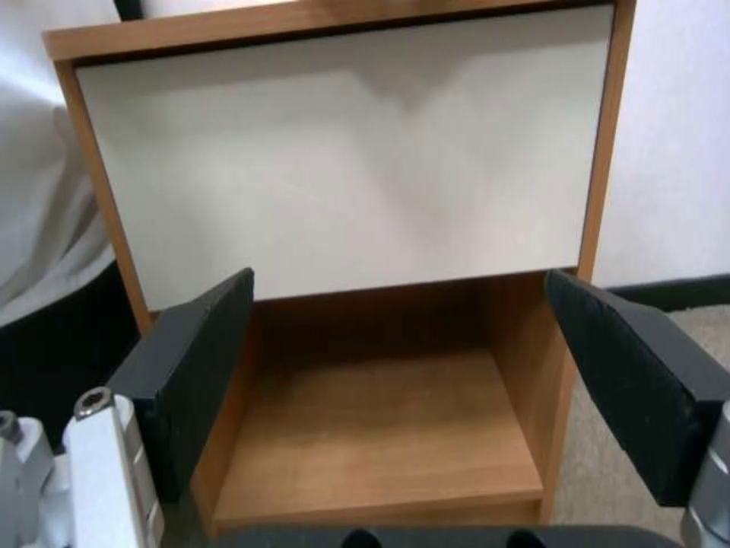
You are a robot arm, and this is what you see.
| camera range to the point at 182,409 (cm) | 8 |
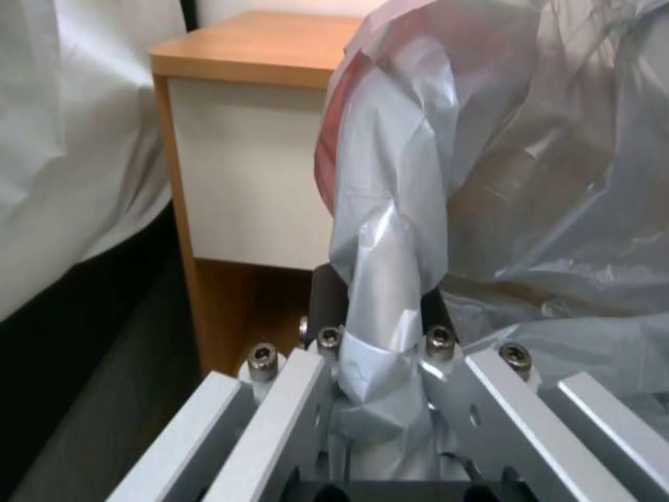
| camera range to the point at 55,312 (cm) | 31 |
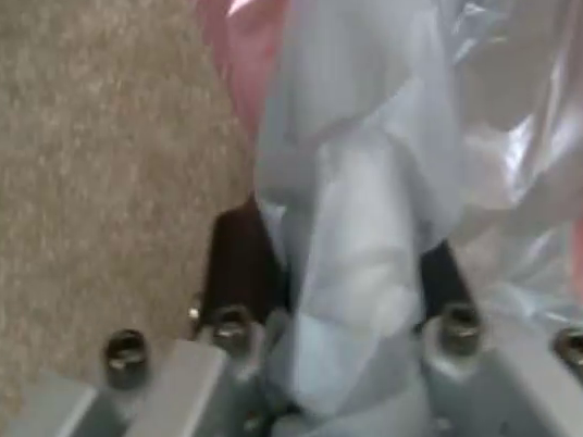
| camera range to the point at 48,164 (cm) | 34 |
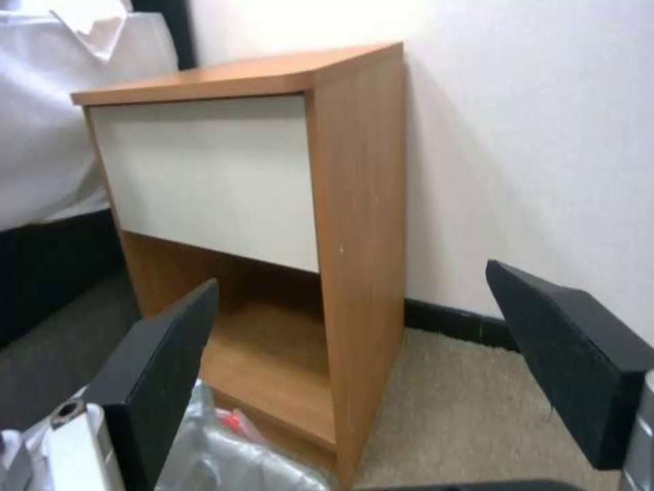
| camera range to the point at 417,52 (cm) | 56 |
